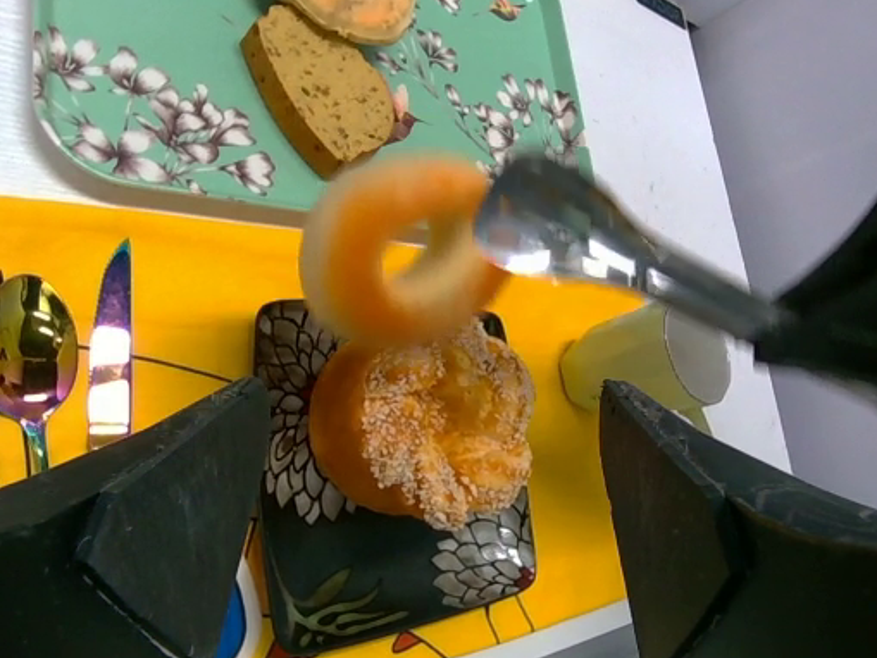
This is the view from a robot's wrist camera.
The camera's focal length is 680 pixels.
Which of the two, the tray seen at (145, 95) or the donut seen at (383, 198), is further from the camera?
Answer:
the tray
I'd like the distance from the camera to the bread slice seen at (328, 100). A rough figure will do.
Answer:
about 44 centimeters
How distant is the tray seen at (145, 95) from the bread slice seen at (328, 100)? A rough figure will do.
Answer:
about 11 centimeters
